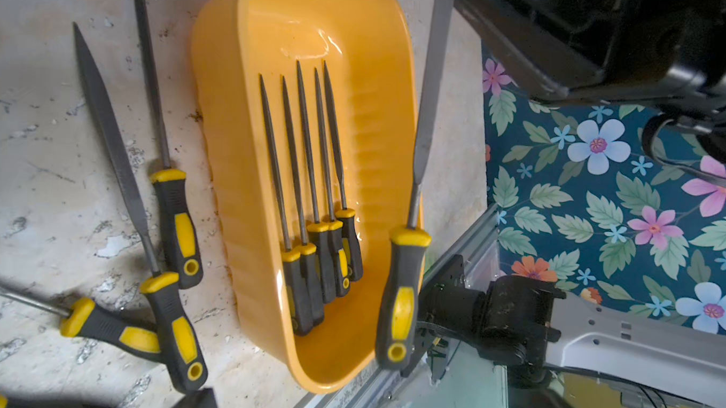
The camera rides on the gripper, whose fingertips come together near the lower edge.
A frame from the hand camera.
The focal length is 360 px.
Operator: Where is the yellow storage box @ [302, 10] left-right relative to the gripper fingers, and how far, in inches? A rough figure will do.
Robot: Something like 2 inches left.
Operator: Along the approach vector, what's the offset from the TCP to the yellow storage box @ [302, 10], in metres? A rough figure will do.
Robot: About 0.23 metres, forward only.
